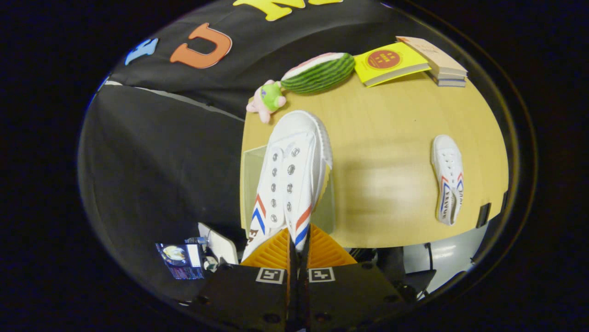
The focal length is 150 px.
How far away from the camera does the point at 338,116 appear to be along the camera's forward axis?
1.468 ft

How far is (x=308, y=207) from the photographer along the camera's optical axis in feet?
0.360

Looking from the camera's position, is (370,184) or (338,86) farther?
(338,86)

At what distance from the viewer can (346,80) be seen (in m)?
0.454

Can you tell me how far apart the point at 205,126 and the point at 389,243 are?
45.04 inches

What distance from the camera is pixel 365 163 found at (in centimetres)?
37.7

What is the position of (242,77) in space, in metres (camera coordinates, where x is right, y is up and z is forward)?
(-0.278, 0.507, 0.559)

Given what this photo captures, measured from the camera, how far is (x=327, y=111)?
47.4 centimetres

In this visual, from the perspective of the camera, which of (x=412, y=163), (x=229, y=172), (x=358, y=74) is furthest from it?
(x=229, y=172)

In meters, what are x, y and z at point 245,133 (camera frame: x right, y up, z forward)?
(-0.258, 0.191, 0.677)

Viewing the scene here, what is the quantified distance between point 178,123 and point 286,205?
3.138 feet

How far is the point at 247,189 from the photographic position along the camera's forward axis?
1.318 ft

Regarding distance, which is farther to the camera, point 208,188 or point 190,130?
point 208,188

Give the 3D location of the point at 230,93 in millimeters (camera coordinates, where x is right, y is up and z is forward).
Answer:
(-374, 467, 654)

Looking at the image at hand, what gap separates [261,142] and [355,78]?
0.486 m

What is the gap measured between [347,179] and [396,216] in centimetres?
18.6

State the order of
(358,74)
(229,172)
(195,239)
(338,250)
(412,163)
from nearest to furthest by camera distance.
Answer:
(338,250) → (412,163) → (358,74) → (195,239) → (229,172)

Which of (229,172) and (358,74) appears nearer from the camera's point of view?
(358,74)

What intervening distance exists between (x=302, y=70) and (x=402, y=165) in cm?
44.4

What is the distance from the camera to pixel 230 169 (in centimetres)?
103.7

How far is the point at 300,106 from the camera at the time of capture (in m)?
0.542

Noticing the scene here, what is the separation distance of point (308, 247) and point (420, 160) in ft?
1.256

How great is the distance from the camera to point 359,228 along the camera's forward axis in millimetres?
344
